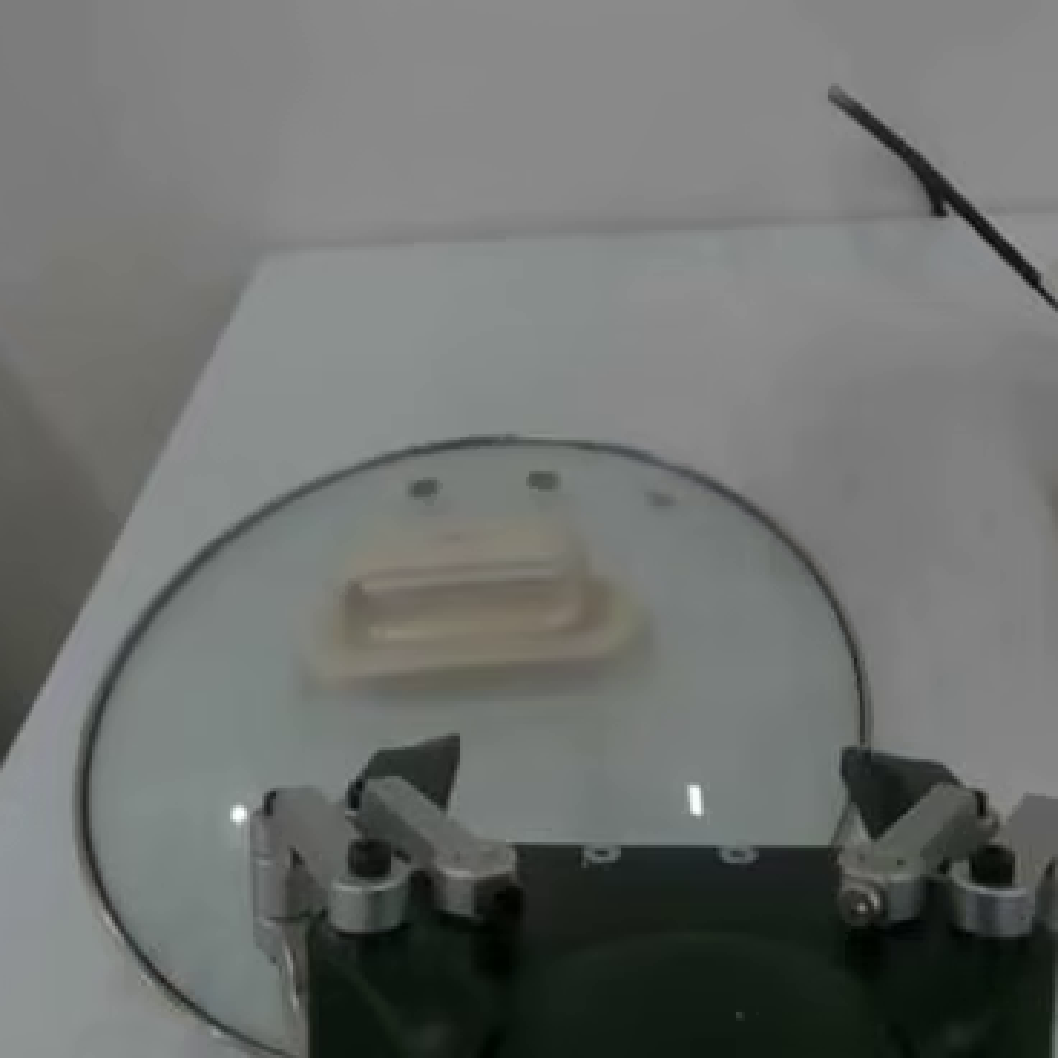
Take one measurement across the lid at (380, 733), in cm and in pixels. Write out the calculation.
True size ≈ 28.5 cm
Opposite edges: (81, 848), (812, 569)
Apparent size = √((812 - 81)² + (848 - 569)²) = 782 px
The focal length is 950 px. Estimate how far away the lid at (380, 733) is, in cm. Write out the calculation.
Depth = focal length × true size / apparent size = 950 × 28.5 / 782 = 34.6 cm
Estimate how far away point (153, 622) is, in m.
0.38
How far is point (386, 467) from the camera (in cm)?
44.1
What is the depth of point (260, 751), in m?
0.33
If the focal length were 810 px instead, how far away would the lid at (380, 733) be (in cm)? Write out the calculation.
Depth = focal length × true size / apparent size = 810 × 28.5 / 782 = 29.5 cm
